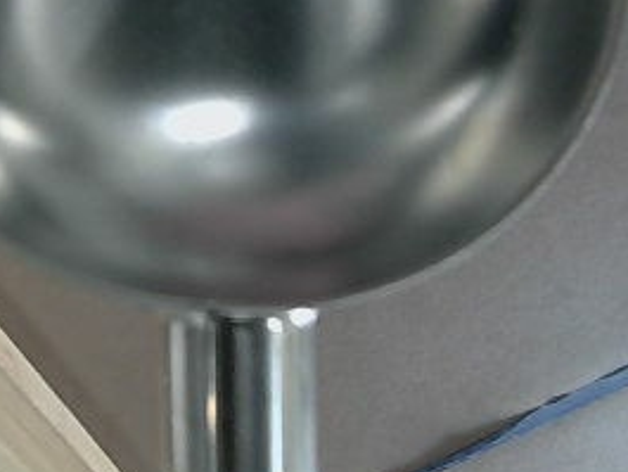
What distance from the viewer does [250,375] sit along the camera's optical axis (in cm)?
11.7

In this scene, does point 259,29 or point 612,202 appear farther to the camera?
point 612,202

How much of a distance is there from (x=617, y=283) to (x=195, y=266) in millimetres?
321

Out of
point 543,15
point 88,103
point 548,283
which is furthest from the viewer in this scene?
point 548,283

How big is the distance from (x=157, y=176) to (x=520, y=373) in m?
0.328

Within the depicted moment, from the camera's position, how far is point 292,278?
131 millimetres

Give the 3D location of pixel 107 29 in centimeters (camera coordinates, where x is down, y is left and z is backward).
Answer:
(-2.4, 2.4, -12.7)

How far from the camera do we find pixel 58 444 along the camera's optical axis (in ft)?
1.240

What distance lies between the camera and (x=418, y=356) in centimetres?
41.9

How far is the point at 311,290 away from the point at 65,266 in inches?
1.19

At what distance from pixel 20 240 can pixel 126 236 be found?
15 mm

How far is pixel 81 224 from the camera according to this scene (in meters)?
0.129

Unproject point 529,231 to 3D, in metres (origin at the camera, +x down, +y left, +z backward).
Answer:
(-0.002, -0.074, -0.399)

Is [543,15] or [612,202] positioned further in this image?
[612,202]

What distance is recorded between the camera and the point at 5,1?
0.417ft

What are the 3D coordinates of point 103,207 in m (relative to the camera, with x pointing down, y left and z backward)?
(-0.003, 0.025, -0.128)

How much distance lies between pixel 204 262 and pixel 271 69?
24mm

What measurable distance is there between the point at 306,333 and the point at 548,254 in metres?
0.296

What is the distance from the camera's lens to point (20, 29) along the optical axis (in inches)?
5.00

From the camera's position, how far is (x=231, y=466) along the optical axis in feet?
0.382

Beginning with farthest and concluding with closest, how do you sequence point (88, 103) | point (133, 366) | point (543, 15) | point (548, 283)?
point (548, 283), point (133, 366), point (543, 15), point (88, 103)

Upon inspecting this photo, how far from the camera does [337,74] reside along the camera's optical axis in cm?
13.3
